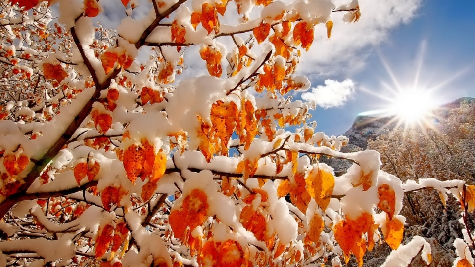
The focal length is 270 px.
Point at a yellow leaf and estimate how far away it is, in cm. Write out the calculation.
Position in the image: (320, 187)
Edges: (315, 168), (324, 210)
Apparent size = sqrt((324 - 315)**2 + (210 - 168)**2) = 43 px
Actual size ~ 6.0 cm
Distance from the camera = focal length * actual size / apparent size = 270 * 6.0 / 43 = 37.7 cm
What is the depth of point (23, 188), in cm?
50.1
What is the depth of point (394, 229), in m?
0.404
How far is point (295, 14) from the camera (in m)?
0.477
